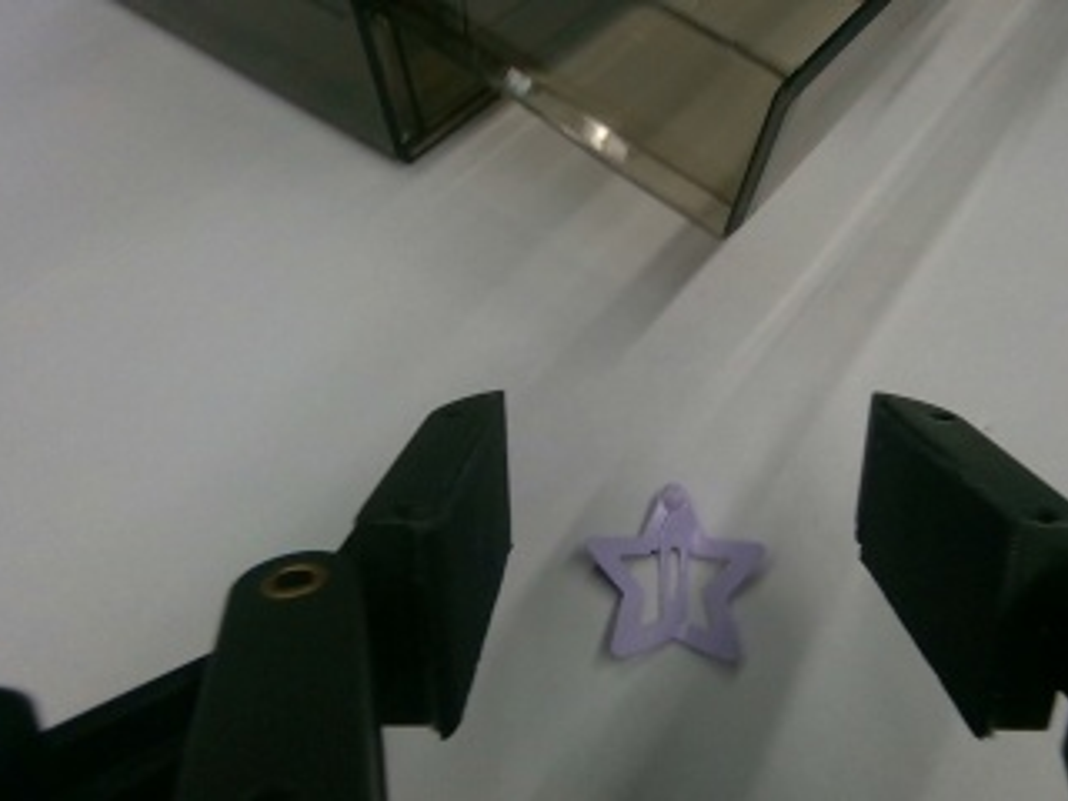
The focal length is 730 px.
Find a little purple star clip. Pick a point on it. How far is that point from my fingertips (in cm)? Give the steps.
Where the fingertips would meet: pixel (686, 448), depth ≈ 11.4 cm
Little purple star clip: pixel (669, 542), depth ≈ 12.3 cm
Forward = object depth - fingertip depth = 12.3 - 11.4 = 0.9 cm
Right of the fingertips ≈ -0.2 cm
Down from the fingertips ≈ 1.7 cm
Distance = sqrt(forward^2 + right^2 + down^2) = sqrt(0.9^2 + (-0.2)^2 + 1.7^2) = 1.9 cm
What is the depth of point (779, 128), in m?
0.105
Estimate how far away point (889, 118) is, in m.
0.184
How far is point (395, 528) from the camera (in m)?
0.064
